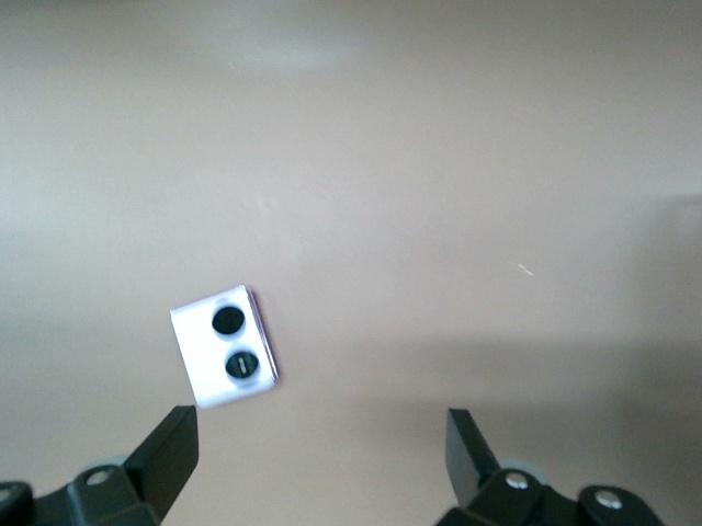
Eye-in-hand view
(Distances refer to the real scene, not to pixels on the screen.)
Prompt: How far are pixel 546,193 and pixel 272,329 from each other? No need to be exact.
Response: About 10 in

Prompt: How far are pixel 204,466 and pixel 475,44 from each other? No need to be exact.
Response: About 17 in

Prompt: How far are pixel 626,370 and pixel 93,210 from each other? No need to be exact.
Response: About 19 in

